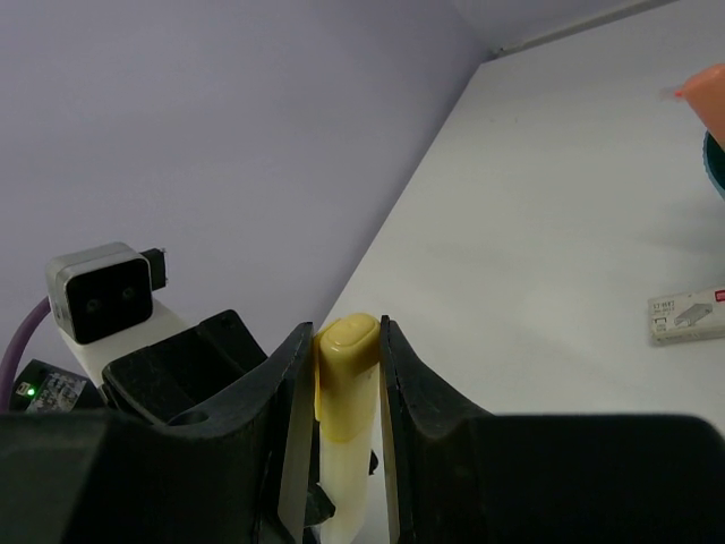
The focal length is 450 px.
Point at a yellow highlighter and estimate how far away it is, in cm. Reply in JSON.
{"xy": [346, 346], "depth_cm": 13.0}
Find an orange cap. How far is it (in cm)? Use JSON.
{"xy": [704, 91], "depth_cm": 22.8}
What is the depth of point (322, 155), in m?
0.702
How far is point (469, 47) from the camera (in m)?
0.758
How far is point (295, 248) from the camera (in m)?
0.721
